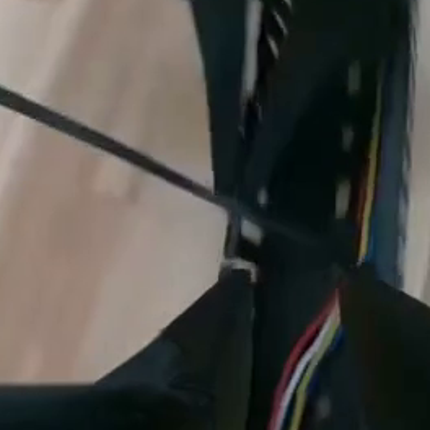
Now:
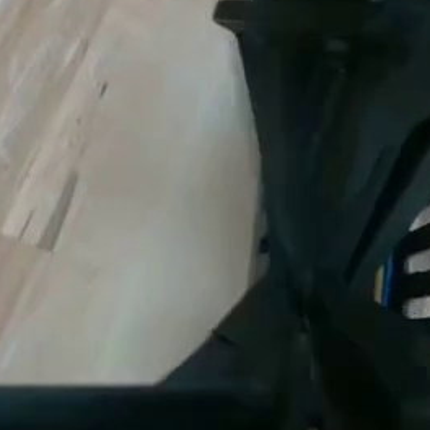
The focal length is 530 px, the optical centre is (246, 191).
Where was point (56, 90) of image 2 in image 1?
[125, 77]
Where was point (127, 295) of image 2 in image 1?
[196, 231]
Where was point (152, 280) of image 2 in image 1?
[214, 218]
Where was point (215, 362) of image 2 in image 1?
on the gripper
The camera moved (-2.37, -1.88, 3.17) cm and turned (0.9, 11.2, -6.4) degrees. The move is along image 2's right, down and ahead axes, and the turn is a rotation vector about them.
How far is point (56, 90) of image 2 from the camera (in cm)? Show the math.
Match in image 1: (125, 77)
Lens distortion: small
Without the rotation = (125, 77) rotated by (-0.9, -11.2, 6.4) degrees = (25, 59)
Parallax in x = 25 − 56 = -31 px
Pixels from centre = 25 − 246 = -221 px
Depth = (focal length × move right − pixels from centre × move ahead) ÷ parallax = (530 × (-2.37) − (-221) × 3.17) ÷ (-31) = (-1256.1 − (-700.57)) ÷ (-31) = -555.53 ÷ (-31) = 17.9 cm
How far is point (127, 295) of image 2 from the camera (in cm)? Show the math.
Match in image 1: (196, 231)
Lens distortion: small
Without the rotation = (196, 231) rotated by (-0.9, -11.2, 6.4) degrees = (83, 229)
Parallax in y = 229 − 295 = -66 px
Pixels from centre = 229 − 191 = 38 px
Depth = (focal length × move down − pixels from centre × move ahead) ÷ parallax = (530 × (-1.88) − 38 × 3.17) ÷ (-66) = (-996.4 − 120.46) ÷ (-66) = -1116.86 ÷ (-66) = 16.9 cm
